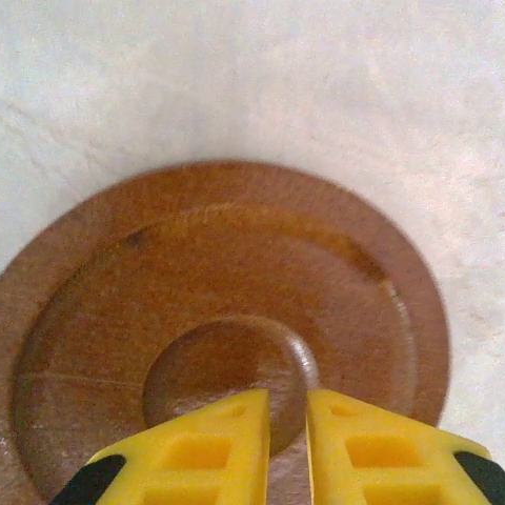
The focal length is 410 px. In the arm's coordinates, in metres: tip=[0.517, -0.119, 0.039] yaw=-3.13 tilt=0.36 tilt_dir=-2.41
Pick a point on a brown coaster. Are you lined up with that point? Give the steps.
Brown coaster: at (200, 283)
Going straight down, the gripper lands at: (279, 393)
Gap right in the picture ≈ -0.018 m
Gap up in the picture ≈ 0.029 m
Picture right, in the arm's axes = (cos(yaw), sin(yaw)) = (cos(-3.13), sin(-3.13)) = (-1.000, -0.012)
Picture up, in the arm's axes = (-sin(yaw), cos(yaw)) = (0.012, -1.000)
Move = gap right × picture right + gap up × picture up = -0.018 × (-1.000, -0.012) + 0.029 × (0.012, -1.000) = (0.018, -0.029) m
Goal = tip + move = (0.517, -0.119) + (0.018, -0.029) = (0.535, -0.148) m
Distance to move = √(0.018² + (-0.029)²) = 0.034 m
Lined up (within 0.02 m)? 0.034 ≥ 0.02, so no
